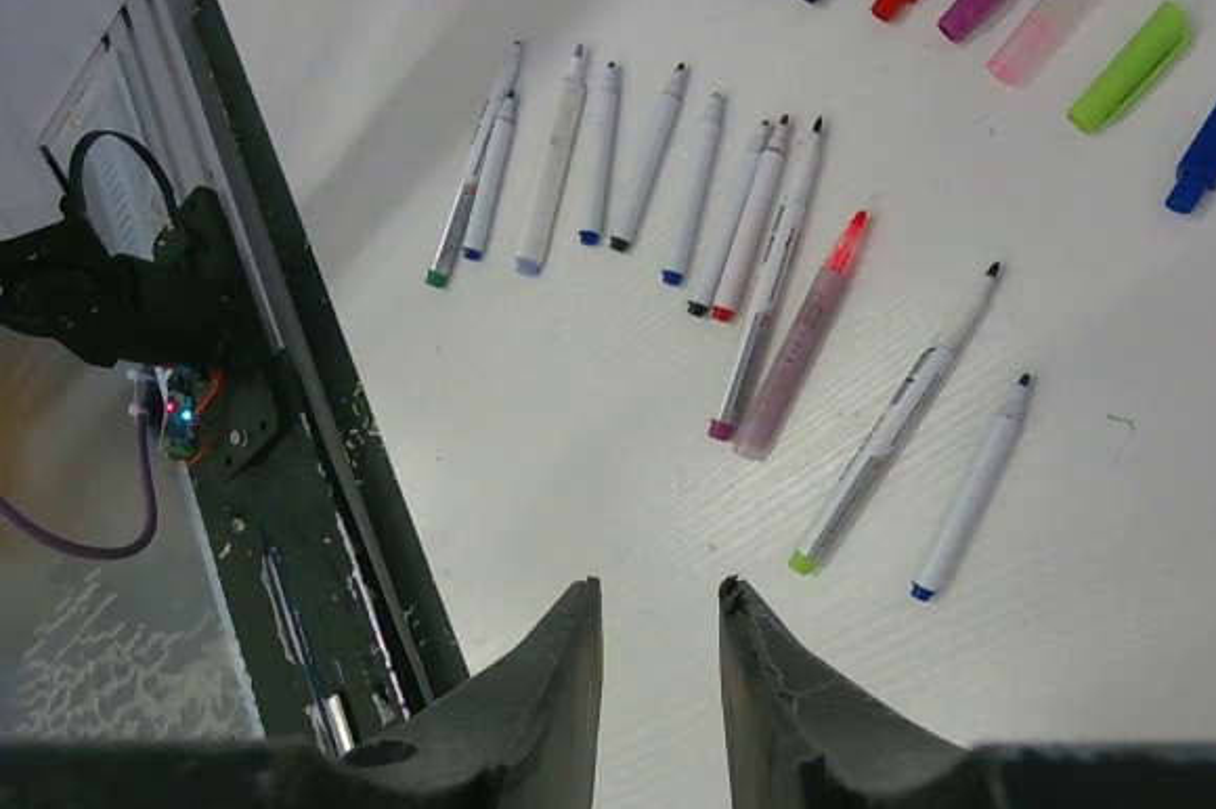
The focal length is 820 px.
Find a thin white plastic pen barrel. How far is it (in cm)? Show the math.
Location: (667, 103)
Edges: (617, 251), (683, 65)
Apparent size = √((683 − 617)² + (251 − 65)²) = 197 px
Actual size ≈ 8.6 cm
Depth = focal length × actual size ÷ apparent size = 820 × 8.6 ÷ 197 = 35.8 cm
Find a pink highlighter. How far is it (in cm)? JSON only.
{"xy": [1028, 55], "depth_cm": 28.9}
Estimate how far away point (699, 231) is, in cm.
35.6
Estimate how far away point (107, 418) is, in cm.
60.0
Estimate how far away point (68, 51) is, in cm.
64.1
